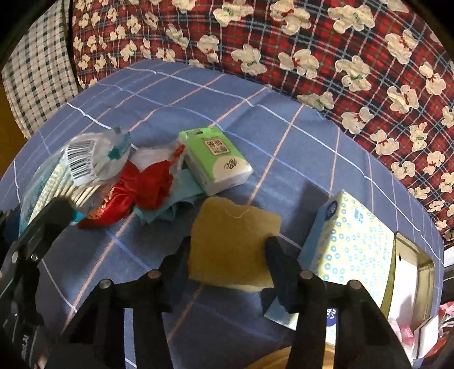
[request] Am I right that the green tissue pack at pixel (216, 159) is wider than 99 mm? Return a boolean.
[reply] False
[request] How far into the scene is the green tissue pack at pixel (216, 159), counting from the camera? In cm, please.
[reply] 15.3 cm.
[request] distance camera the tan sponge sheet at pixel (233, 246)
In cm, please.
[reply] 11.2 cm.
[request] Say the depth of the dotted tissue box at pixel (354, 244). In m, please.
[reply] 0.109 m.
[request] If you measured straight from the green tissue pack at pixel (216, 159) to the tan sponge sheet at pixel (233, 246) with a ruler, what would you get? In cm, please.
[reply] 7.9 cm.
